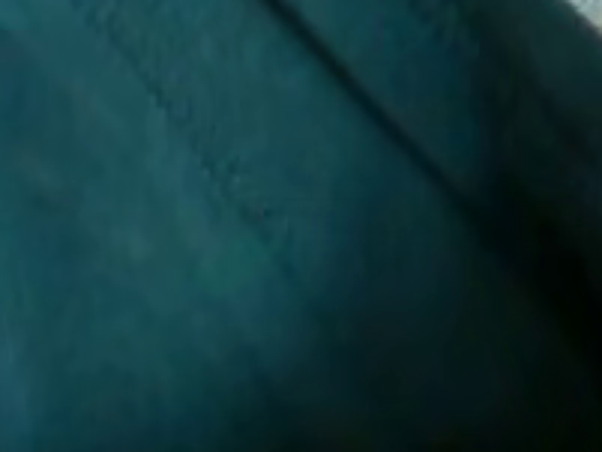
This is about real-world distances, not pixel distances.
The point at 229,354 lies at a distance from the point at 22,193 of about 0.041 m.
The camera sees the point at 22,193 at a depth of 0.162 m.
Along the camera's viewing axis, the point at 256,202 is 0.153 m out.
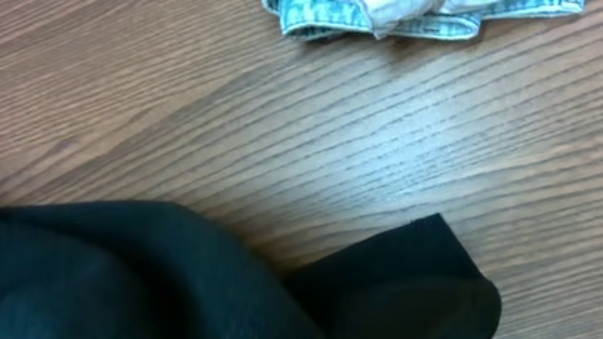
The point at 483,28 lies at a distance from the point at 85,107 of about 0.312 m.
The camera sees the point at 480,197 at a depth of 0.320 m.
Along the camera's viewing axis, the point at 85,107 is 0.410 m out.
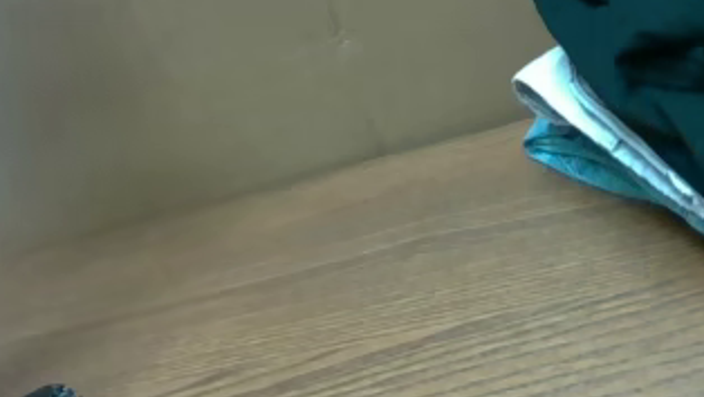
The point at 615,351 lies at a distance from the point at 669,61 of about 0.143 m.
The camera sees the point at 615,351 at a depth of 0.350 m.
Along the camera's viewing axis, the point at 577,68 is 0.391 m out.
